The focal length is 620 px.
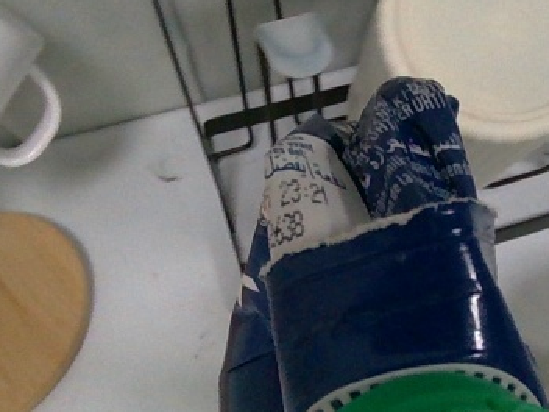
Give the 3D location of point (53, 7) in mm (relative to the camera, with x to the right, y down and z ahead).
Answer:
(-100, -90, 293)

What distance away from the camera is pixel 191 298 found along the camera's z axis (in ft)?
1.065

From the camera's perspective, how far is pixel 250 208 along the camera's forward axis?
34.8 cm

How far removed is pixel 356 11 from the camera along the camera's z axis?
1.122 ft

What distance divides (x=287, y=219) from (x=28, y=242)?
29.8 cm

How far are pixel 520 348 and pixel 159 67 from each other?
322 mm

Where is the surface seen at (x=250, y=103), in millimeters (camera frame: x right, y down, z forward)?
(-14, -63, 387)

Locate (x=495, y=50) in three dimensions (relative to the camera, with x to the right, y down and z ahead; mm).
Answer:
(67, -47, 184)

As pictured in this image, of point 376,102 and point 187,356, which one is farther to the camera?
point 187,356

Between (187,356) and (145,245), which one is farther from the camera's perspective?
(145,245)

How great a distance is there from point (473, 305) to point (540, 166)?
30.3 centimetres

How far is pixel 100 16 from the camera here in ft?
1.008

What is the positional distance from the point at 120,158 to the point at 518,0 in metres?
0.262

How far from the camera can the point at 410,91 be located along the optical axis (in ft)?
0.263

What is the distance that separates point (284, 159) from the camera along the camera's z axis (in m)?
0.080

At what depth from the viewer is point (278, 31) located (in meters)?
0.191

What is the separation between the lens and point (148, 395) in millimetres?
298

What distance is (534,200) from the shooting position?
0.328 metres

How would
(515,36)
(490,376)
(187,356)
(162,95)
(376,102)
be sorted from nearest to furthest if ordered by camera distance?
(490,376)
(376,102)
(515,36)
(187,356)
(162,95)

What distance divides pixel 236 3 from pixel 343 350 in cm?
27.5

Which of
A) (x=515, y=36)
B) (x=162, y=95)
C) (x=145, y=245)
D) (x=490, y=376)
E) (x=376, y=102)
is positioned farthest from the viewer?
(x=162, y=95)

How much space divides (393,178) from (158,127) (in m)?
0.338

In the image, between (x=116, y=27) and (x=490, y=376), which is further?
(x=116, y=27)
